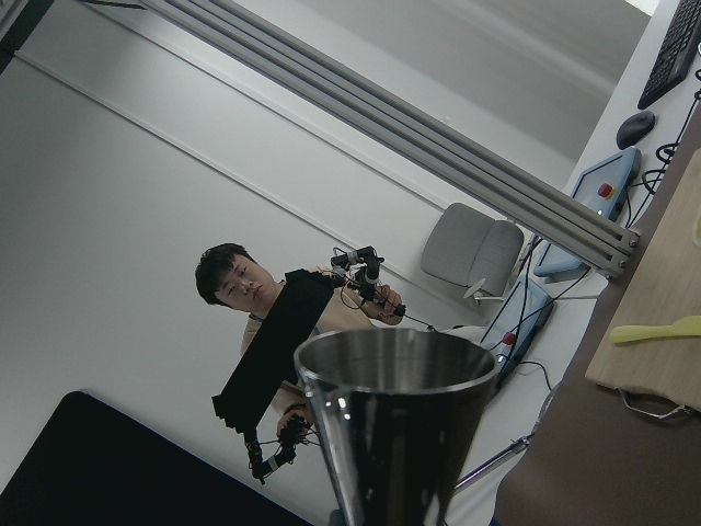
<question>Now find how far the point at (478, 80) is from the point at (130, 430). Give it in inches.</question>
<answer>Just about 100.4 inches.</answer>
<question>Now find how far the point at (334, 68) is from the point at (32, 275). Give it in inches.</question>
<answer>Just about 95.5 inches.</answer>
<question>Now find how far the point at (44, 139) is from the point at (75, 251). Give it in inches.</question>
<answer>Just about 24.1 inches.</answer>
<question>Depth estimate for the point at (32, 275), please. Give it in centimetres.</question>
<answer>Somewhere near 252.1 centimetres.</answer>
